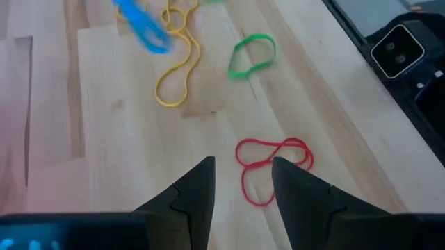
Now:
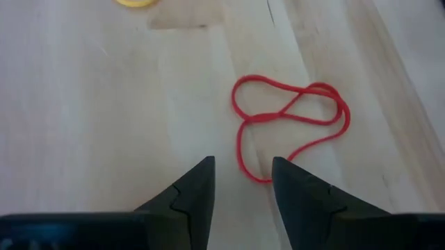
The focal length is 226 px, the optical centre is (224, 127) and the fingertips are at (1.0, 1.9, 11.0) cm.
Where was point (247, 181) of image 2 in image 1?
[248, 206]
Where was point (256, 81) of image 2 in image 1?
[250, 142]
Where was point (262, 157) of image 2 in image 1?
[258, 190]
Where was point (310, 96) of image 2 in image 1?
[286, 148]
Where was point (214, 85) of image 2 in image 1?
[224, 147]
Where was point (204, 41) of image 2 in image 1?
[215, 121]
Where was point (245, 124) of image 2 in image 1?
[245, 170]
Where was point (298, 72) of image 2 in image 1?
[277, 133]
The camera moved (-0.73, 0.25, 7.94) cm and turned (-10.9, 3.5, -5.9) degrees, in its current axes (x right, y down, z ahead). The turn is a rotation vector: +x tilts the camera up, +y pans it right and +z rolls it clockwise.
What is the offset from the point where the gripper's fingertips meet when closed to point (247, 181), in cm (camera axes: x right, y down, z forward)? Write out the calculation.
Same point in image 1: (248, 206)
Lens distortion: small
With the camera's turn undone = (248, 206) rotated by (10.9, -3.5, 5.9) degrees = (228, 161)
Parallax in y = 161 - 181 = -20 px
Pixels from centre = 161 - 127 = 34 px
Depth = (focal length * move down - pixels from centre * move ahead) / parallax = (226 * 0.25 - 34 * 7.94) / (-20) = (56.5 - 269.96) / (-20) = -213.46 / (-20) = 10.7 cm
Right of the camera = (x - centre x) * depth / focal length = (247 - 224) * 10.7 / 226 = 1.1 cm
Down from the camera = (y - centre y) * depth / focal length = (181 - 127) * 10.7 / 226 = 2.6 cm
From the fingertips = (right, down, depth) - fingertips = (1.1, 2.6, 10.7) - (1.0, 1.9, 11.0) = (0.1, 0.7, -0.3) cm
Between the fingers? yes
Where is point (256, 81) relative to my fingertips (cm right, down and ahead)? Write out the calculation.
Same point in image 1: (250, 142)
Lens distortion: small
With the camera's turn undone = (250, 142) rotated by (10.9, -3.5, 5.9) degrees = (237, 101)
Parallax in y = 101 - 81 = 20 px
Pixels from centre = 101 - 127 = -26 px
Depth = (focal length * move down - pixels from centre * move ahead) / parallax = (226 * 0.25 - (-26) * 7.94) / 20 = (56.5 - (-206.44)) / 20 = 262.94 / 20 = 13.1 cm
Right of the camera = (x - centre x) * depth / focal length = (256 - 224) * 13.1 / 226 = 1.9 cm
Down from the camera = (y - centre y) * depth / focal length = (81 - 127) * 13.1 / 226 = -2.7 cm
From the fingertips = (right, down, depth) - fingertips = (1.9, -2.7, 13.1) - (1.0, 1.9, 11.0) = (0.9, -4.6, 2.1) cm
Between the fingers? no
